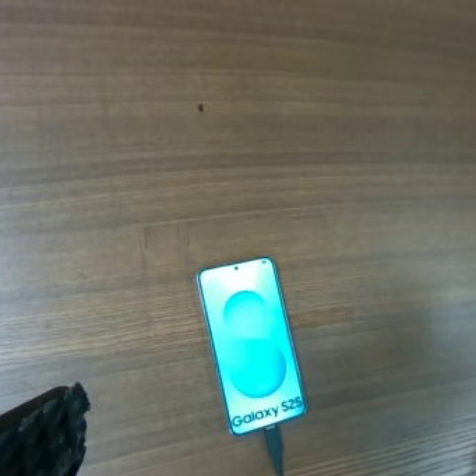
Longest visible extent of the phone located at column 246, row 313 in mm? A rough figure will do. Maybe 143 millimetres.
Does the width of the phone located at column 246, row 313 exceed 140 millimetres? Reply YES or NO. NO
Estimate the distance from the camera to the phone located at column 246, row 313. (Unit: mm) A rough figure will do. Around 399 millimetres.
